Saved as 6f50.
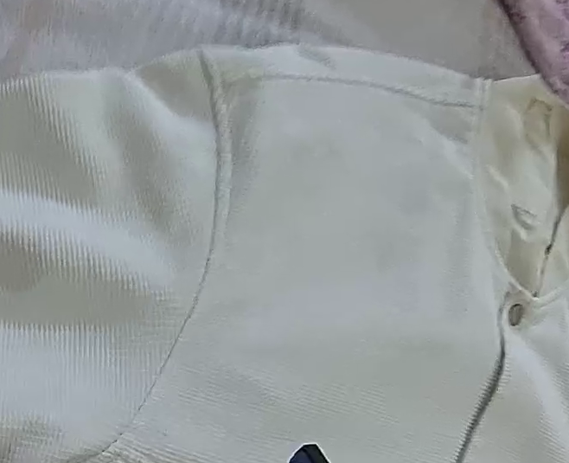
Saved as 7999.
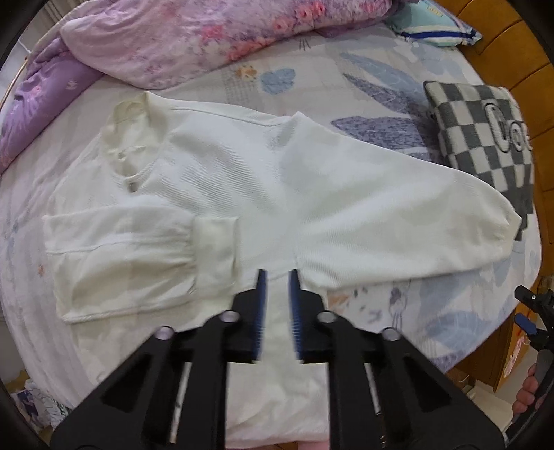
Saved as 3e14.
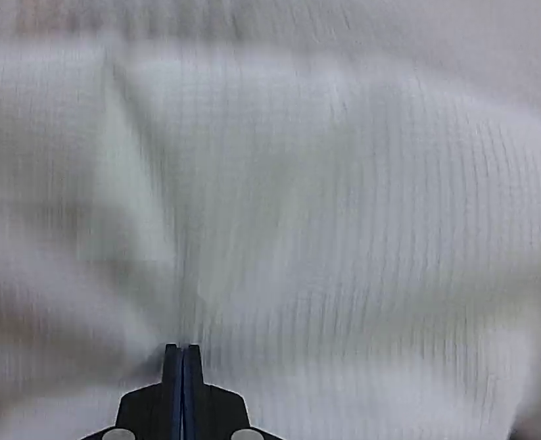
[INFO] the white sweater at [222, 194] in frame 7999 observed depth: 0.291m
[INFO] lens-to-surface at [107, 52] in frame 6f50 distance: 0.313m
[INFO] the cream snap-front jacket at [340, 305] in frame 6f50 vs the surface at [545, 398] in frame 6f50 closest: the cream snap-front jacket at [340, 305] in frame 6f50
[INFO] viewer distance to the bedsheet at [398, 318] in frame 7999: 0.284m
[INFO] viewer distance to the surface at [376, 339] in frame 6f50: 0.316m
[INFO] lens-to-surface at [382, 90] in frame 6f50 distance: 0.371m
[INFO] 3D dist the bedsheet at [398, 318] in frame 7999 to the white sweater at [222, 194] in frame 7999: 0.339m
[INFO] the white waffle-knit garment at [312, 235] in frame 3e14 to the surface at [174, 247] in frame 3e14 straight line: 0.040m
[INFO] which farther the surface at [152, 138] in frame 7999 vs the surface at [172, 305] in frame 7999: the surface at [152, 138] in frame 7999
